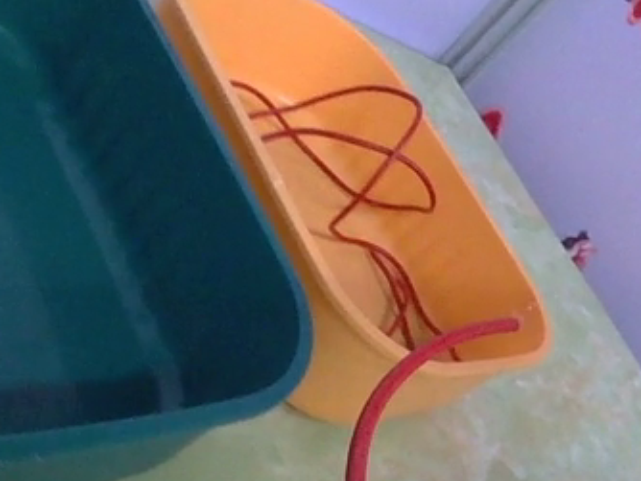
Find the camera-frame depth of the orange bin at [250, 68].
449 mm
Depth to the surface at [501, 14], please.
786 mm
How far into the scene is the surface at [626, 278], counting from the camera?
691 mm
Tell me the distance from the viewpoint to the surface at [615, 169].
711 mm
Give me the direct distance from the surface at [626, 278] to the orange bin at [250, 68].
430 mm
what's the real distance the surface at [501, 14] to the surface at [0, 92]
587 mm
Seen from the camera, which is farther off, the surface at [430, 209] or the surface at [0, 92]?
The surface at [430, 209]
